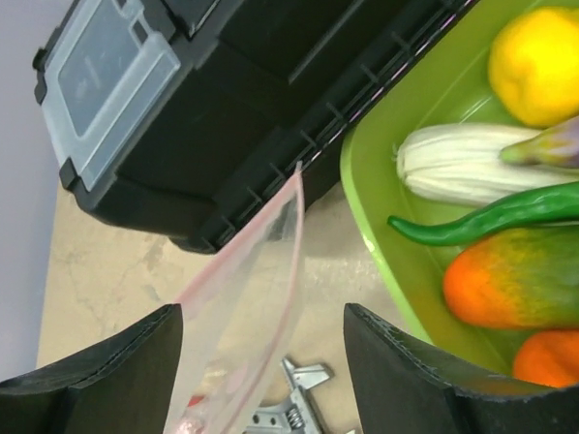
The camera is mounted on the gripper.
Question: Which way, and how far, should the hand shift sideways to be centered on the white vegetable? Reply in plain English.
Answer: Probably 133 mm right.

Question: Which way, and how far, should the hand shift sideways to be centered on the lime-green tray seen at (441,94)? Reply in plain English.
Answer: Probably 135 mm right.

Question: how far do I still have to push forward to be even with the lime-green tray
Reply in plain English.
Answer: Still 198 mm.

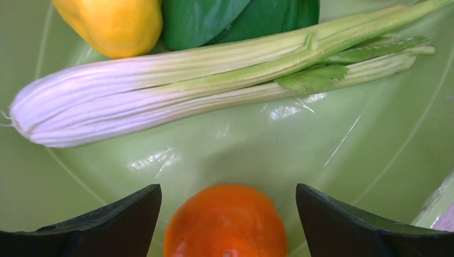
Question: Which way, and how far, should the hand shift sideways to be centered on the lime-green tray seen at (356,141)? Reply in plain English.
Answer: Probably 103 mm right.

Question: how far do I still have to push forward to be even with the lime-green tray
Reply in plain English.
Answer: Still 45 mm.

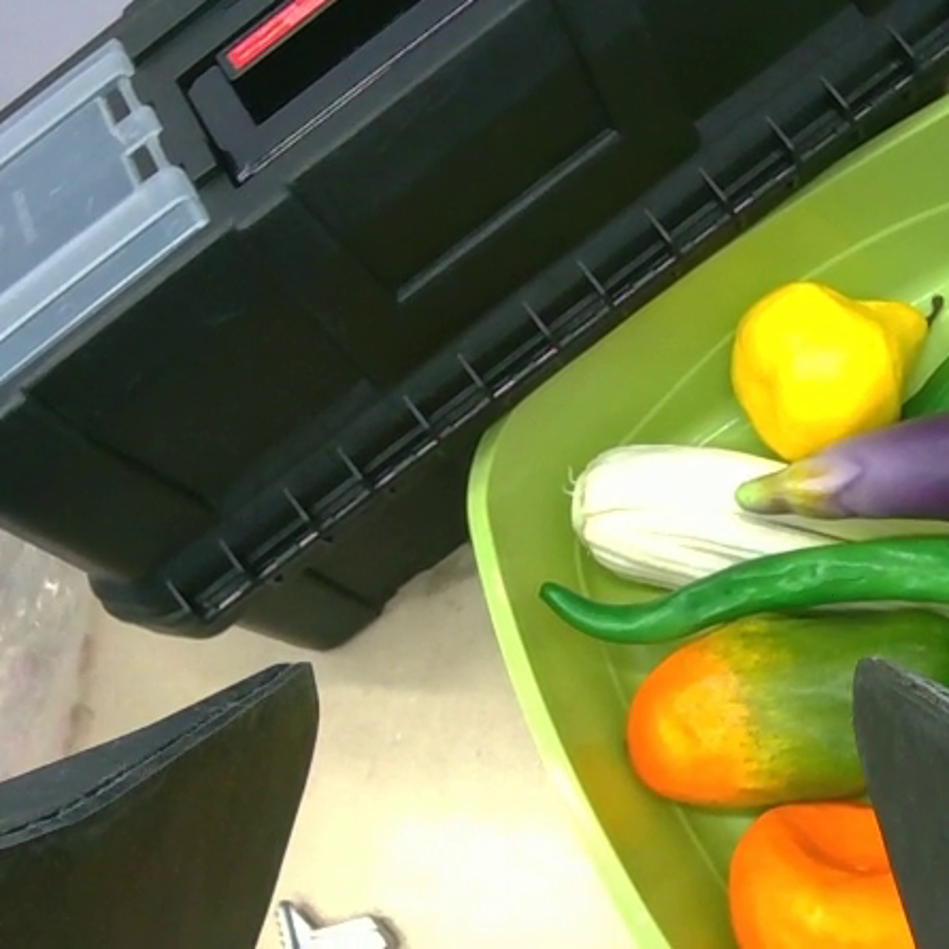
Question: Which way, and how far, should the hand shift sideways to be centered on the lime-green tray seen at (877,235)? Reply in plain English.
Answer: Probably 126 mm right.

Question: how far do I still have to push forward to be even with the lime-green tray
Reply in plain English.
Answer: Still 263 mm.

